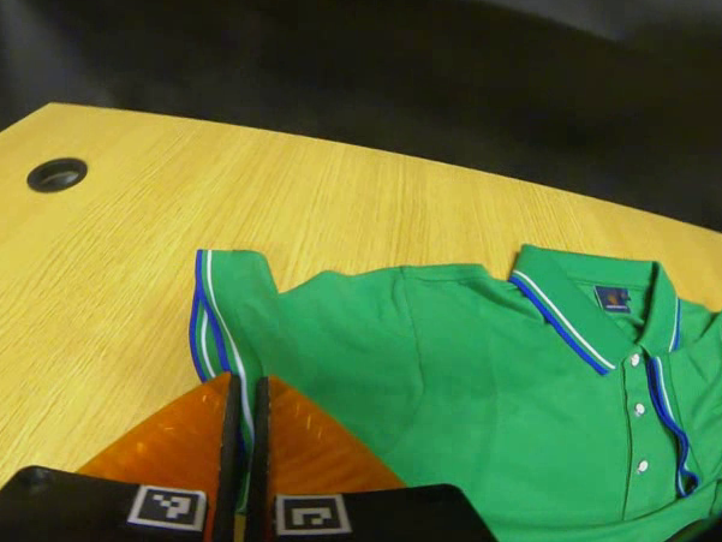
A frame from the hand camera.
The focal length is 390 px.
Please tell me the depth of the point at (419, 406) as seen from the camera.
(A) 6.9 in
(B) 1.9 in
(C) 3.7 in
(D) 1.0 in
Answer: (A) 6.9 in
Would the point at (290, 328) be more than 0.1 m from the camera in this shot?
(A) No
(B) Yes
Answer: (B) Yes
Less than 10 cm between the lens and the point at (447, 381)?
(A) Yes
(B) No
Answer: (B) No
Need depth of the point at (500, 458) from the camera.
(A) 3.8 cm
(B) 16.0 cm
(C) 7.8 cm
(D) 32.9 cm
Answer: (B) 16.0 cm
